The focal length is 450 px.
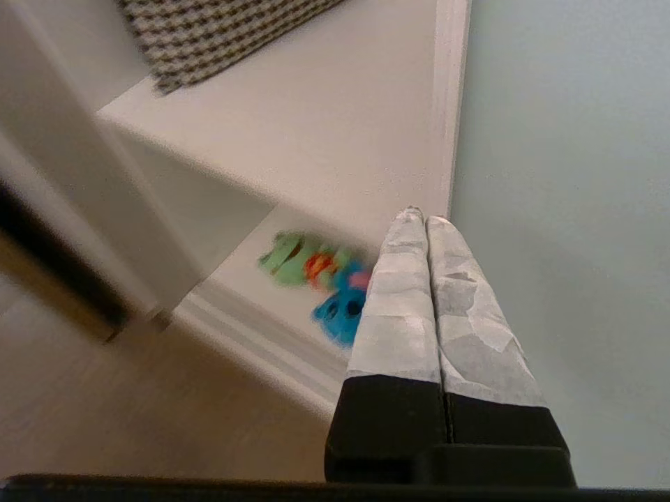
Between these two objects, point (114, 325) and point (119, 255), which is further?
point (114, 325)

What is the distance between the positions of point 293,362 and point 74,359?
0.541 meters

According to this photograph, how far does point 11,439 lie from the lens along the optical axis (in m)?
1.000

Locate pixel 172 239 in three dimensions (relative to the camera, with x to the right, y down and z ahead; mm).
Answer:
(-333, -23, 965)

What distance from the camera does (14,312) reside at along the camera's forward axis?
1.199 metres

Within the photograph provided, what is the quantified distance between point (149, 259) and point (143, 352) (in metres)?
0.272

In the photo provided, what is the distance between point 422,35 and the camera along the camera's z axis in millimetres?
706

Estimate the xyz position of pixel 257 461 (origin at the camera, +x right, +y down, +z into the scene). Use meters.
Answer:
(-0.150, 0.418, 0.900)

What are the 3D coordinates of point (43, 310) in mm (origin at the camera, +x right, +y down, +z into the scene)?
(-718, 149, 1179)

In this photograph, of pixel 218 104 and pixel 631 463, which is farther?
pixel 218 104

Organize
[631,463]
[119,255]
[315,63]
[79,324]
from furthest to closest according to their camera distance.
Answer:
[79,324] > [119,255] > [315,63] > [631,463]

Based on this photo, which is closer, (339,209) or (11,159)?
(339,209)

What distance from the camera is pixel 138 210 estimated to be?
2.840ft

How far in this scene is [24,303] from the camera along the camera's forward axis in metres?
1.204

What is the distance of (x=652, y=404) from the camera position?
319 mm

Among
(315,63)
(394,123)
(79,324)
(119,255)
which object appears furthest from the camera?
(79,324)

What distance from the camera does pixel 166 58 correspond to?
0.677m

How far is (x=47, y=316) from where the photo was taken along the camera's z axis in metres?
1.170

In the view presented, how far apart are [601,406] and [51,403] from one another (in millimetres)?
1097

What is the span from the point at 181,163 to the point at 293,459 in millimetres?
612

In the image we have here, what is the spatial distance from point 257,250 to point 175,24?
21.85 inches

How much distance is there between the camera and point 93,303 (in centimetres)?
106.7

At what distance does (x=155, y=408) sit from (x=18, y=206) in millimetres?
477
